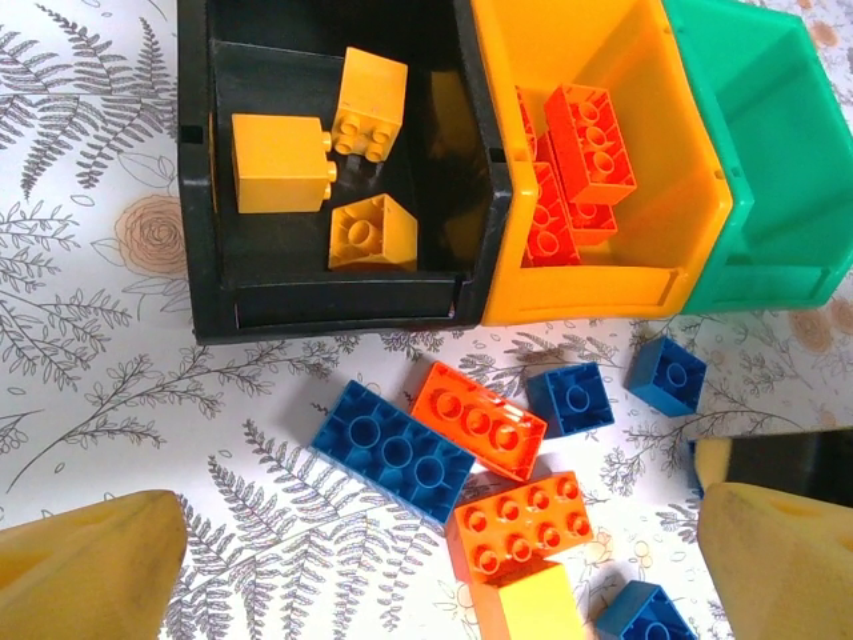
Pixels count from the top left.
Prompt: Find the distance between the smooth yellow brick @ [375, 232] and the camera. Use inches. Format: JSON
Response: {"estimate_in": 9.4}

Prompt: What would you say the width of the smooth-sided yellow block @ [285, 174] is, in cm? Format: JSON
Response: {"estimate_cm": 4.0}

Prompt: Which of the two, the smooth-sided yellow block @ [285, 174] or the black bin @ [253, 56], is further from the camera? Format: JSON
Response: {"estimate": "black bin"}

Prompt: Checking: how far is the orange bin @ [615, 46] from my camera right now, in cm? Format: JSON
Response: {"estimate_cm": 30.1}

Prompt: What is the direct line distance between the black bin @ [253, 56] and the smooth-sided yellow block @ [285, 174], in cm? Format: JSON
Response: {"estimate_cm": 9.7}

